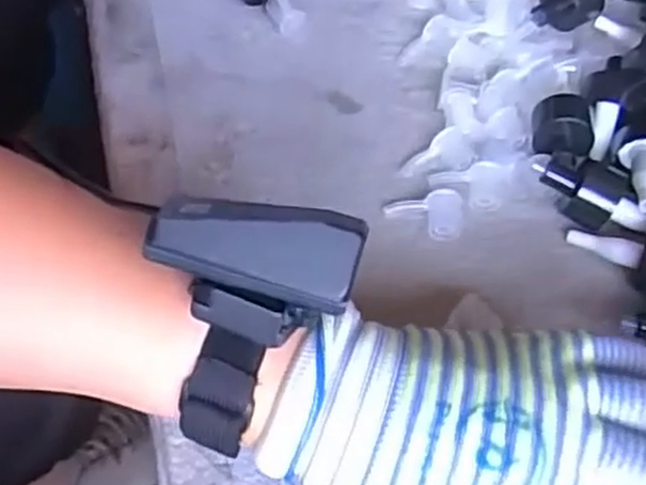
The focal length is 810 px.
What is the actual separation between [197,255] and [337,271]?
0.153 ft

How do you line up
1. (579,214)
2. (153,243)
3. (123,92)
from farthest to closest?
1. (123,92)
2. (579,214)
3. (153,243)

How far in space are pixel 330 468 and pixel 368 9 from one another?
0.299m

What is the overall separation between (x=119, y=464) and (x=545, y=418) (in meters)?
0.485

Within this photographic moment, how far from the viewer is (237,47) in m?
0.468

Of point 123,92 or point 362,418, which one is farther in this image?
point 123,92

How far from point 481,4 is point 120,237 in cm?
27.6

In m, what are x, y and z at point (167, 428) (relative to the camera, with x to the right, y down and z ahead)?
(-0.066, 0.078, 0.339)

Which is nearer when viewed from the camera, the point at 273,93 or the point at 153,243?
the point at 153,243

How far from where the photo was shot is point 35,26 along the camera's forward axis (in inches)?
20.98

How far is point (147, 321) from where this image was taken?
0.945 feet

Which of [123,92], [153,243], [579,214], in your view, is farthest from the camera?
[123,92]

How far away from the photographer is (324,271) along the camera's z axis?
0.266 meters

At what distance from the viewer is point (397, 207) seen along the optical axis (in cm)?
40.2

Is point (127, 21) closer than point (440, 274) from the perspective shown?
No

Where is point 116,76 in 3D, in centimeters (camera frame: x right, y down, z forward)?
(-11.5, -9.3, 45.1)

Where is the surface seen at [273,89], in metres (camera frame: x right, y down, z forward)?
(-0.028, -0.086, 0.453)

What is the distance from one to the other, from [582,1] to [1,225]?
12.88 inches

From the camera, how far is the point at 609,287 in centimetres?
37.8

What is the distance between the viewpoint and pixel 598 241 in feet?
1.262

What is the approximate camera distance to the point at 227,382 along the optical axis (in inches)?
11.06

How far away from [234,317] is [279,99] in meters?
0.205

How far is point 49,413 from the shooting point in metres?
0.595
